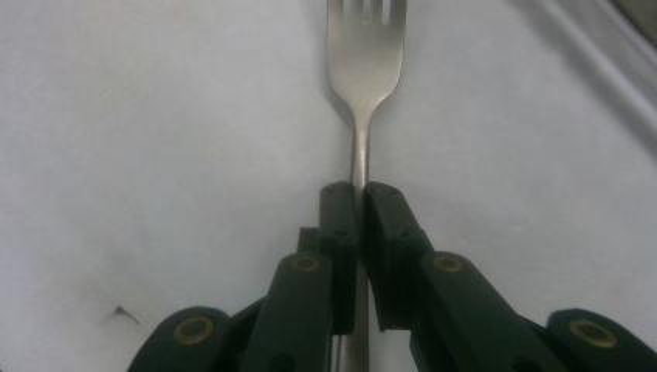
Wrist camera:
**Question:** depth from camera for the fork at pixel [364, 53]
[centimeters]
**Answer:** I'd estimate 9.0 cm.

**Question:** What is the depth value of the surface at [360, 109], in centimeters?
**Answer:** Roughly 9.1 cm.

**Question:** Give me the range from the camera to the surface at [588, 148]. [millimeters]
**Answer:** 117 mm from the camera.

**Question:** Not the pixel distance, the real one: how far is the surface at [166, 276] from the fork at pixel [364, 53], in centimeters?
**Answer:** Around 9.9 cm, point to point.

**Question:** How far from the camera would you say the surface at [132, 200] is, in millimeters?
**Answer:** It's 117 mm away.

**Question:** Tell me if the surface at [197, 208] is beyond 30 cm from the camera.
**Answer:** no

